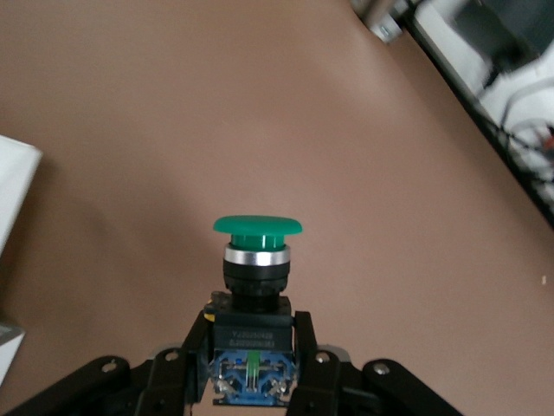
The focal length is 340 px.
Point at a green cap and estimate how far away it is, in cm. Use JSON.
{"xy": [254, 233], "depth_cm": 13.7}
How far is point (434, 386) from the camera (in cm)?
44.0
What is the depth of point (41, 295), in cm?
38.3
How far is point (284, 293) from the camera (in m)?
0.419
